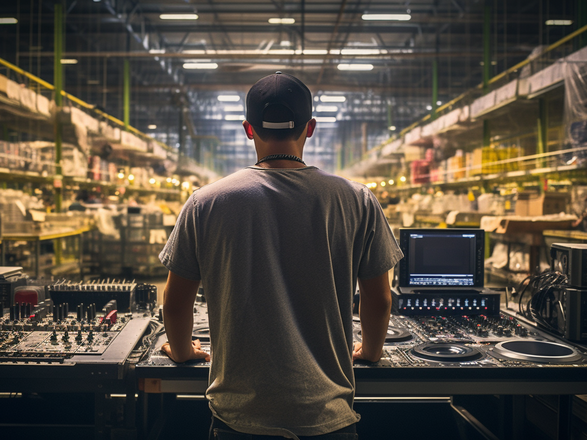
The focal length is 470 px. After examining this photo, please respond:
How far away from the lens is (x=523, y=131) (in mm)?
11371

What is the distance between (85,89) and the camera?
17.4 m

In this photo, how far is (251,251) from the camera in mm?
1145

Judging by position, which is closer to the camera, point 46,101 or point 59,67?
point 46,101

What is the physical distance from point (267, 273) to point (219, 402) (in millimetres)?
359

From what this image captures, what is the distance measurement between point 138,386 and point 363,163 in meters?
17.7

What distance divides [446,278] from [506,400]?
71 cm

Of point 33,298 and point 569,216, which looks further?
point 569,216

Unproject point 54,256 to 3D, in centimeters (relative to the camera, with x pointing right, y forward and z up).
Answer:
(-485, 933, -73)

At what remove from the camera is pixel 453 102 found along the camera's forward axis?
1047 cm

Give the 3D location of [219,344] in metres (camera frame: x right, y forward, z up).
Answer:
(-0.19, 1.21, -0.32)

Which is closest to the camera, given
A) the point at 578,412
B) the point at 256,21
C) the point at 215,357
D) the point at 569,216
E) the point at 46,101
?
the point at 215,357

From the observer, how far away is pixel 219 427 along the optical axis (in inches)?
46.5

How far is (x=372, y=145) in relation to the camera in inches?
922

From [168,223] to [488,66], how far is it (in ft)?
25.1

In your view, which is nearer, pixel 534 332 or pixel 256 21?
pixel 534 332

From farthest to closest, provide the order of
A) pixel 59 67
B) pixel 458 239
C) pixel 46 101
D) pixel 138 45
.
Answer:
pixel 138 45 > pixel 59 67 > pixel 46 101 > pixel 458 239

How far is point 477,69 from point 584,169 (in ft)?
37.6

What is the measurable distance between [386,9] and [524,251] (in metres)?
8.58

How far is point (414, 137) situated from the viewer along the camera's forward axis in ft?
37.0

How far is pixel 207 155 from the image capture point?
31.1 metres

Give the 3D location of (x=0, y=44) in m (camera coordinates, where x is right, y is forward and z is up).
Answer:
(-8.67, 13.58, 5.18)

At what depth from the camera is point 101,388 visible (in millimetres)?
1803
